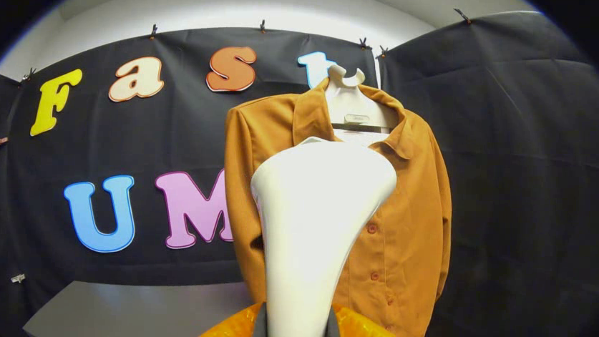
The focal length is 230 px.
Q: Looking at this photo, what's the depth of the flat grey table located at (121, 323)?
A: 9.3 in.
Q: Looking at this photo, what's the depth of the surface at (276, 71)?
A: 37.4 in.
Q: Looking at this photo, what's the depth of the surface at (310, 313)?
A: 3.7 in.
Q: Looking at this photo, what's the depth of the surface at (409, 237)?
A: 14.5 in.
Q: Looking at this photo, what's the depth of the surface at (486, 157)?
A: 26.7 in.
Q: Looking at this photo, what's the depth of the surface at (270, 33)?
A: 37.9 in.
